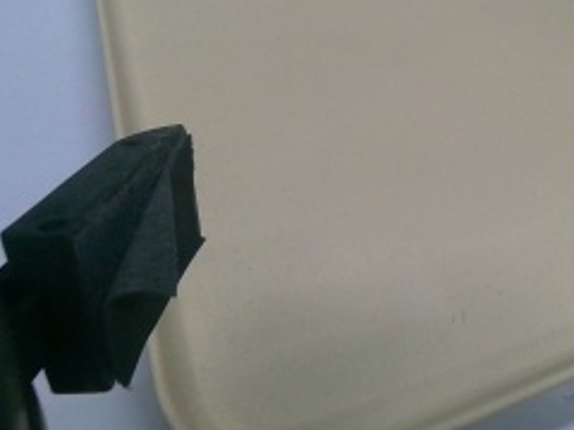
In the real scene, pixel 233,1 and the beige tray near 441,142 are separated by 5.6 inches, point to point.
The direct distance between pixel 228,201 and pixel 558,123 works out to 6.6 inches.
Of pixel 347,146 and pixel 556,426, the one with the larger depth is pixel 347,146.
